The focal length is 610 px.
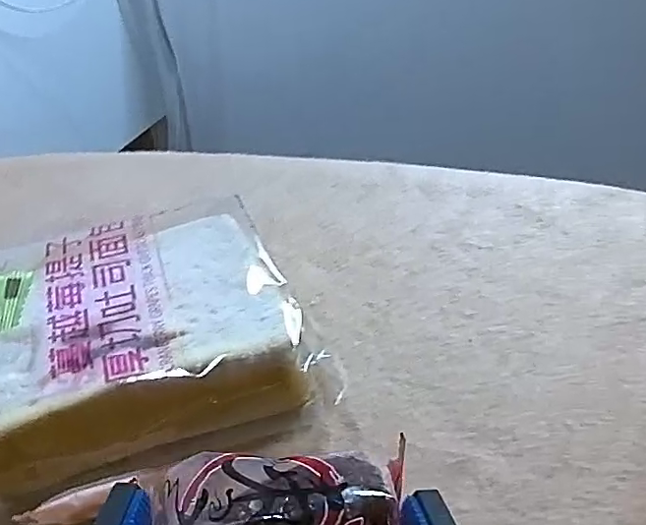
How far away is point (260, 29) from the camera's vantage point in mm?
714

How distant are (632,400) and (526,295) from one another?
2.35 inches

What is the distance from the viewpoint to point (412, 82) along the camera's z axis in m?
0.688

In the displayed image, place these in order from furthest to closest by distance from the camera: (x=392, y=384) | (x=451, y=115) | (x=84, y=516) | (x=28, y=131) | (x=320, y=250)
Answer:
(x=451, y=115) > (x=28, y=131) > (x=320, y=250) > (x=392, y=384) > (x=84, y=516)

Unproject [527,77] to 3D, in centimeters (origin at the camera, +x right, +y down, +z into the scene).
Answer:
(23.1, -21.3, 63.6)

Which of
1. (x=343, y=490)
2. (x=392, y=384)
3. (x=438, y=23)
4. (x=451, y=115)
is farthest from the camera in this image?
(x=451, y=115)

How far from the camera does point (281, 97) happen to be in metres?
0.756

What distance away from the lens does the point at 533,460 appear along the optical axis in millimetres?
157

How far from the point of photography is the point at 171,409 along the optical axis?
162 mm

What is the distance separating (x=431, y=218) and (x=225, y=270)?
4.38 inches

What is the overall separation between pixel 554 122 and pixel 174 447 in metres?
0.616

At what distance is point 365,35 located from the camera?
26.67 inches

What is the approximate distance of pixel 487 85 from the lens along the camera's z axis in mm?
659

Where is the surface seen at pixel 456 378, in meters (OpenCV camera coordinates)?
(0.043, 0.036, 0.187)

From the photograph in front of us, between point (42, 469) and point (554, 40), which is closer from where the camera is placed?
point (42, 469)

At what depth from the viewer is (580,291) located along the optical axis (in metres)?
0.217

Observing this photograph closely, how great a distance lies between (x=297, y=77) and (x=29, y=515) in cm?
66.5

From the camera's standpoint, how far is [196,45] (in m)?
0.752

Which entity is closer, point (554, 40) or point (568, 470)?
point (568, 470)

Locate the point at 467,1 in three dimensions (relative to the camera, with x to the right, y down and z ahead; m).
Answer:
(0.162, -0.292, 0.617)

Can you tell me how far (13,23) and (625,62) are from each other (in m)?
0.651

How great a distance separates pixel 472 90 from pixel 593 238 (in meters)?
0.468

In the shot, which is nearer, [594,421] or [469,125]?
[594,421]
